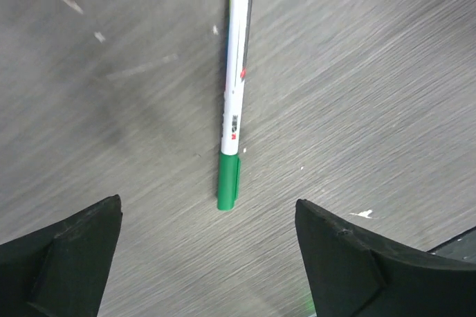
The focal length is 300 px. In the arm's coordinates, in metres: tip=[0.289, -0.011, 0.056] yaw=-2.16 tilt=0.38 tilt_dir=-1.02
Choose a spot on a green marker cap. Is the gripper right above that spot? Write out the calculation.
Green marker cap: at (230, 164)
Spot straight below the gripper: (196, 161)
Gap right in the picture ≈ 0.019 m
Gap up in the picture ≈ 0.001 m
Picture right, in the arm's axes = (cos(yaw), sin(yaw)) = (cos(-2.16), sin(-2.16)) = (-0.556, -0.831)
Picture up, in the arm's axes = (-sin(yaw), cos(yaw)) = (0.831, -0.556)
Move = gap right × picture right + gap up × picture up = 0.019 × (-0.556, -0.831) + 0.001 × (0.831, -0.556) = (-0.010, -0.016) m
New position = tip + move = (0.289, -0.011) + (-0.010, -0.016) = (0.279, -0.027) m
Length of the move = √((-0.010)² + (-0.016)²) = 0.019 m
Lined up (within 0.02 m)? 0.019 < 0.02, so yes
